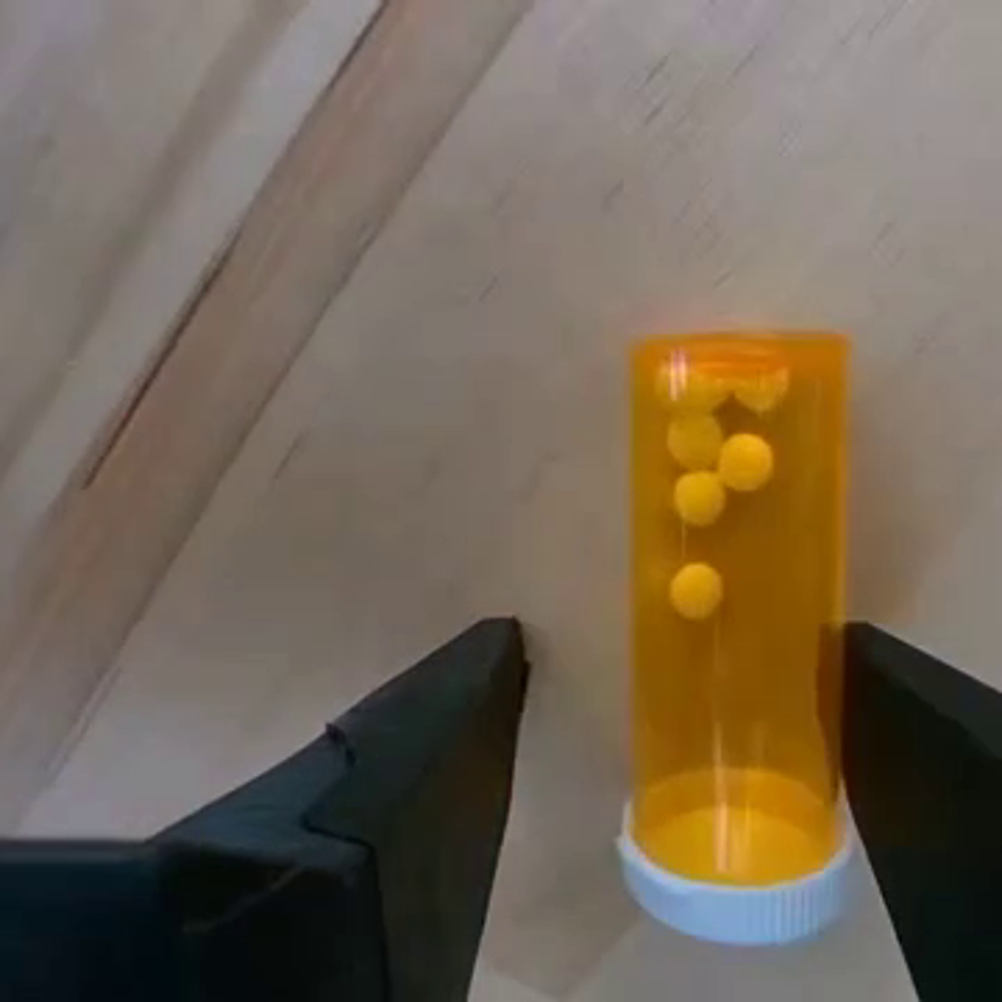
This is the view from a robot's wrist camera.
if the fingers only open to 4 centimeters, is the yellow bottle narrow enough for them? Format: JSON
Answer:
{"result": true}
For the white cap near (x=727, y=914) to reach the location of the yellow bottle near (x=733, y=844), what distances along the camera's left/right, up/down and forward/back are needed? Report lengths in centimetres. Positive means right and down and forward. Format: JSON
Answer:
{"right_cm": 0.1, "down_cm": -0.7, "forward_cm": 0.2}
